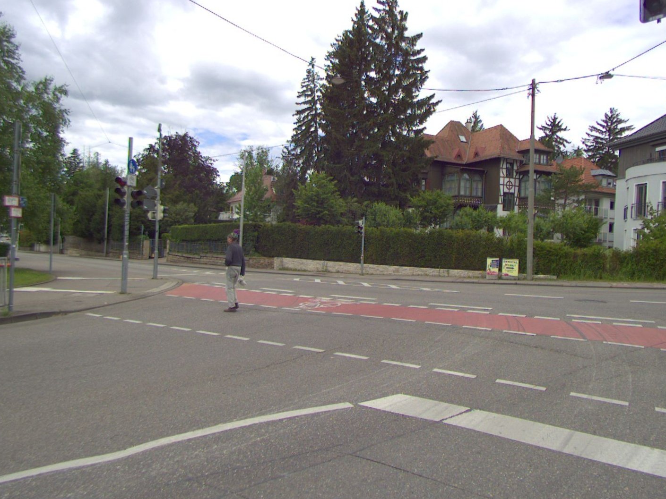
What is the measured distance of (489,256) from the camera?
993 inches

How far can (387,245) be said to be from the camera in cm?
2910

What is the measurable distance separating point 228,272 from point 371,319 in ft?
11.1

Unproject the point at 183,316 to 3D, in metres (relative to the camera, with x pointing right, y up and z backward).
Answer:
(-2.94, -1.27, -9.05)

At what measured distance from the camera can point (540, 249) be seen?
25.7m

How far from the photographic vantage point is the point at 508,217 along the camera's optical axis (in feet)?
125

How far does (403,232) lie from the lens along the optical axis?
2874 cm

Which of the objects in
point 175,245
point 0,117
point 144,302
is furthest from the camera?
point 175,245

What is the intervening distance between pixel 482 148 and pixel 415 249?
30618 mm

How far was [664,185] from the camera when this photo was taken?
106 feet

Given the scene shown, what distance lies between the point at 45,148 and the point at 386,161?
1098 inches

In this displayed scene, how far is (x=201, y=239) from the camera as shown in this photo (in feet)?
127

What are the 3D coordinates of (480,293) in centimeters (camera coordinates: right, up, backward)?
(434, -124, -1386)

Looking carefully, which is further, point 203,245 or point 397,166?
point 397,166

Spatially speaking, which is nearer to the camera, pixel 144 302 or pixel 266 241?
pixel 144 302

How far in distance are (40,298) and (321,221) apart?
27.5 metres

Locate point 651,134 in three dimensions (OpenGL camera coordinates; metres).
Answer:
(24.30, 8.46, -36.25)

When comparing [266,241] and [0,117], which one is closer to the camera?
[0,117]

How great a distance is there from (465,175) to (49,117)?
139 feet

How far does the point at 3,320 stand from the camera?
8432 mm

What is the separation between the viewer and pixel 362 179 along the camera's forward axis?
46.0 metres

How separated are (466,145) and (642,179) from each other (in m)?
26.0

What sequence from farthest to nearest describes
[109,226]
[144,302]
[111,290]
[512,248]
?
[109,226]
[512,248]
[111,290]
[144,302]
